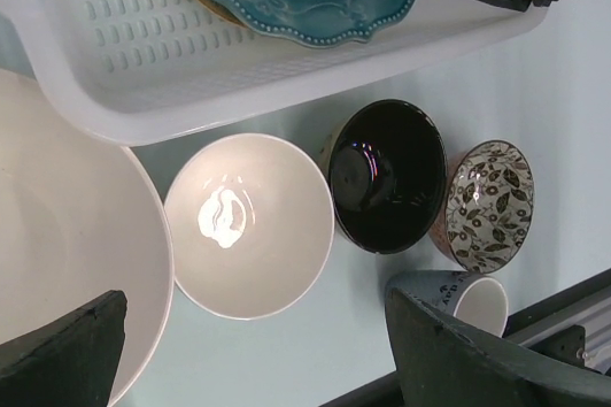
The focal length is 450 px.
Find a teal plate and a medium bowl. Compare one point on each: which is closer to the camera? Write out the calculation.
Teal plate: pixel (310, 6), depth ~ 30.5 cm
Medium bowl: pixel (383, 161), depth ~ 37.3 cm
Compare the depths: 30.5 < 37.3
Answer: teal plate
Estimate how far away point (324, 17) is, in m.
0.308
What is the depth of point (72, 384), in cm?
10.7
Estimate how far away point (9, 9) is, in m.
0.173
